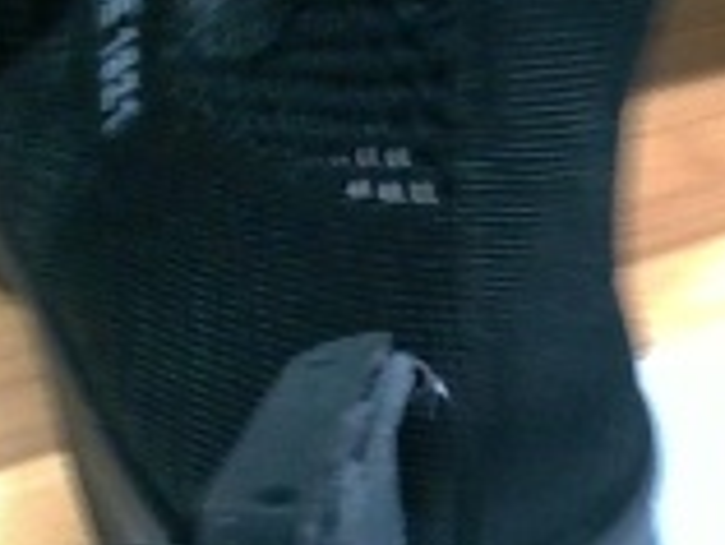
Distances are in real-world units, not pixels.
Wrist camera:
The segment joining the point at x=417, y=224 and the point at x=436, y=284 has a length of 0.3 inches.
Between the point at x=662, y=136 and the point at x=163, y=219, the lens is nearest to the point at x=163, y=219.
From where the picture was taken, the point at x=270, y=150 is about 5.5 inches away.
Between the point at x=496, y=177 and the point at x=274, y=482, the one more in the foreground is the point at x=274, y=482.
